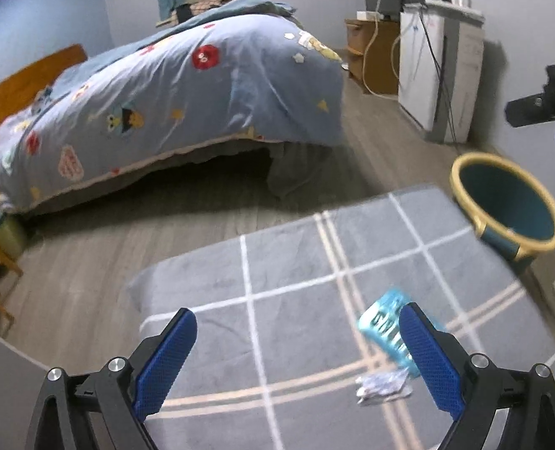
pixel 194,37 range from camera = 557 mm
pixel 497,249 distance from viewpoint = 276 mm
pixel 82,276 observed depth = 700 mm
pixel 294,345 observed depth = 264 mm
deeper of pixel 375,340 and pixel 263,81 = pixel 263,81
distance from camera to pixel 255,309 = 302 mm
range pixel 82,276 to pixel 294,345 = 830 mm
